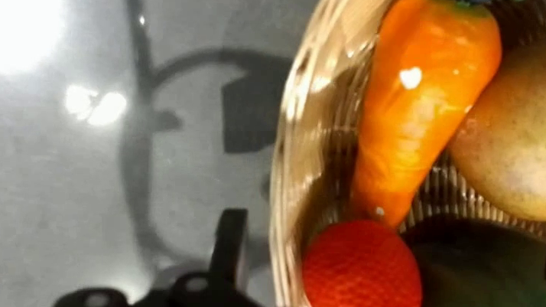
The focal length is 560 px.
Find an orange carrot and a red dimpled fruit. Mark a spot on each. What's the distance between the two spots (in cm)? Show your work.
Orange carrot: pixel (420, 89), depth ≈ 18.8 cm
Red dimpled fruit: pixel (363, 280), depth ≈ 19.2 cm
Offset across the image ≈ 6.7 cm
Depth offset = 19.2 - 18.8 = 0.4 cm
Total distance = √(offset across the image² + depth offset²) = √(6.7² + 0.4²) = 6.7 cm
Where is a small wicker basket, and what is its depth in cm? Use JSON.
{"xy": [286, 151], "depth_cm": 17.6}
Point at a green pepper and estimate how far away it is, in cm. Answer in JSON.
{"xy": [482, 289], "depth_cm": 20.2}
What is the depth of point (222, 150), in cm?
23.6
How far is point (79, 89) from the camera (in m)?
0.216
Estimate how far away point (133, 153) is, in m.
0.229
